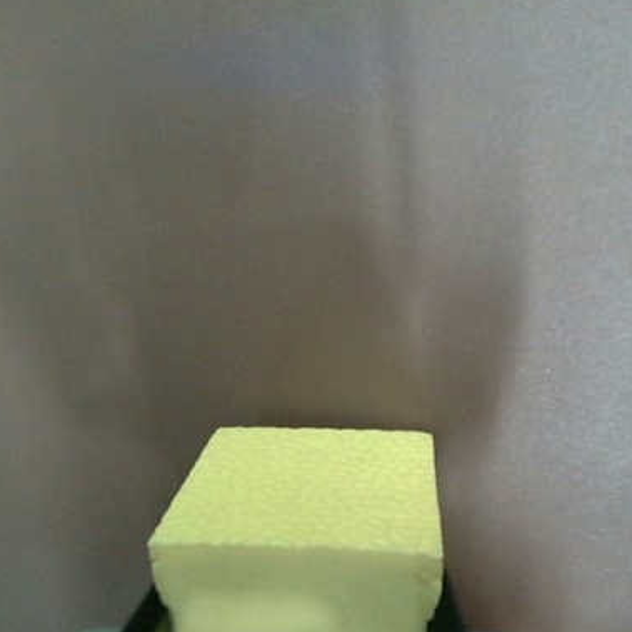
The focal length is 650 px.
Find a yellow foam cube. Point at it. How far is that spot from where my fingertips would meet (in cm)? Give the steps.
Where the fingertips would meet: at (306, 620), depth ≈ 16.4 cm
Yellow foam cube: at (295, 547), depth ≈ 12.6 cm
Ahead = object depth - fingertip depth = 12.6 - 16.4 = -3.8 cm
Right of the fingertips ≈ 0.0 cm
Down from the fingertips ≈ -2.9 cm
Straight-line distance = sqrt(ahead^2 + right^2 + down^2) = sqrt((-3.8)^2 + 0.0^2 + (-2.9)^2) = 4.8 cm
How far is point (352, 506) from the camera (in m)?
0.14
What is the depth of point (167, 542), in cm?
12.7
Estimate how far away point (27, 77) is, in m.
0.17
